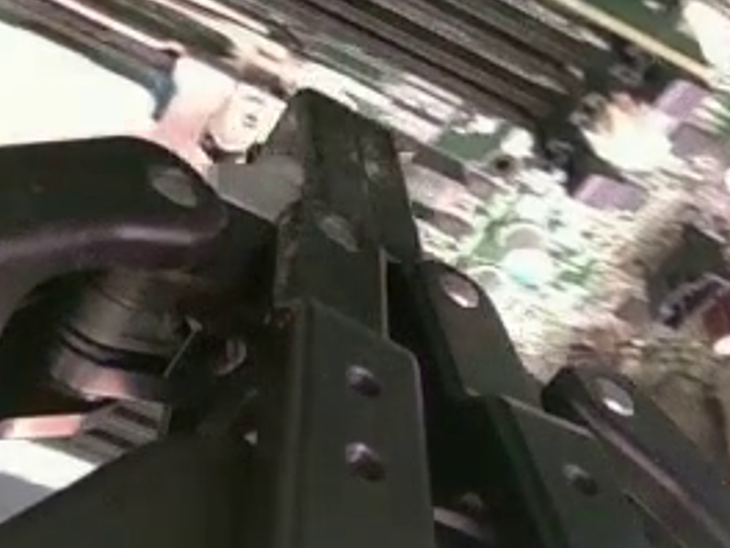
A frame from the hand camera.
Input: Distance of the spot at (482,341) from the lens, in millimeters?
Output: 119 millimeters.
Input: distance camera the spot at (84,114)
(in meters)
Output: 0.185 meters.
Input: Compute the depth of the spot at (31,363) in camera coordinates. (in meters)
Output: 0.105 meters.
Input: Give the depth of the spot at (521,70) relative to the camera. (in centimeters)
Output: 18.5 centimeters.
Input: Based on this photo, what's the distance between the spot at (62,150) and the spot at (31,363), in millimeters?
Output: 21 millimeters.
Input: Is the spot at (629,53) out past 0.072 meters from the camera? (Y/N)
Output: Y.
